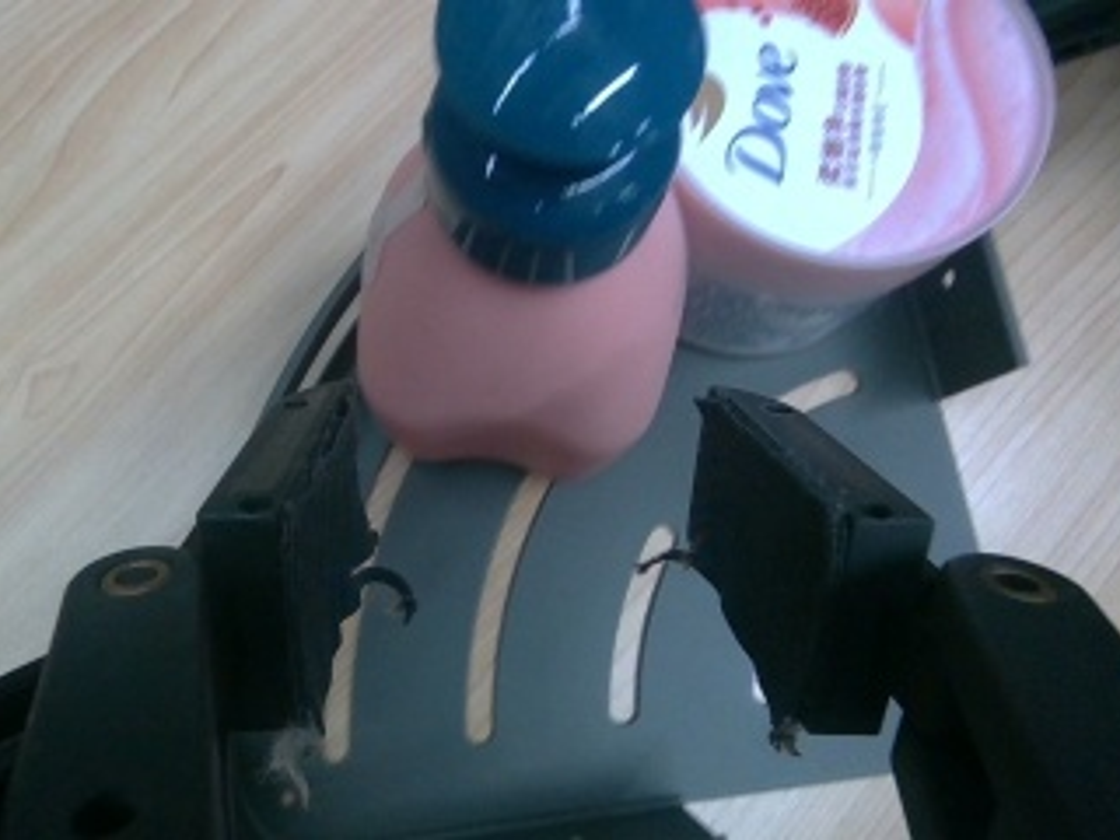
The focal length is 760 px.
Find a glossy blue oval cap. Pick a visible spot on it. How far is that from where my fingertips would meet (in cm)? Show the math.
Where the fingertips would meet: at (523, 471), depth ≈ 11.4 cm
Glossy blue oval cap: at (568, 75), depth ≈ 9.7 cm
Forward = object depth − fingertip depth = 9.7 − 11.4 = -1.7 cm
Right of the fingertips ≈ 0.5 cm
Down from the fingertips ≈ -5.2 cm
Distance = √(forward² + right² + down²) = √((-1.7)² + 0.5² + (-5.2)²) = 5.5 cm
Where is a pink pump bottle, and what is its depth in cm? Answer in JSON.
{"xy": [523, 292], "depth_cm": 12.4}
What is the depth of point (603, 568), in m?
0.22
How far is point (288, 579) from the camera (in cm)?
7.6
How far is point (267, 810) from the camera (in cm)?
20.7
